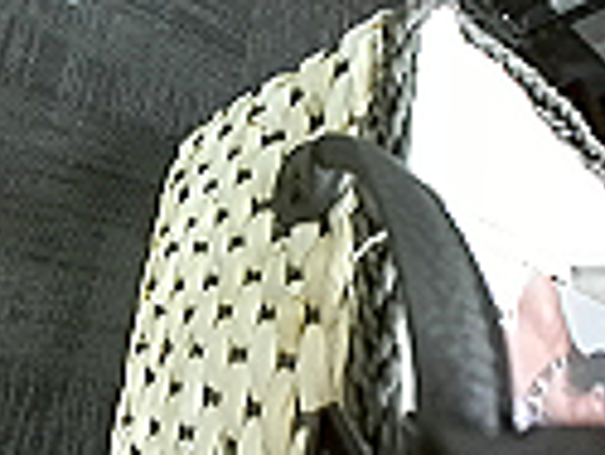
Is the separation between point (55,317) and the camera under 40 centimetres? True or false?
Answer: false
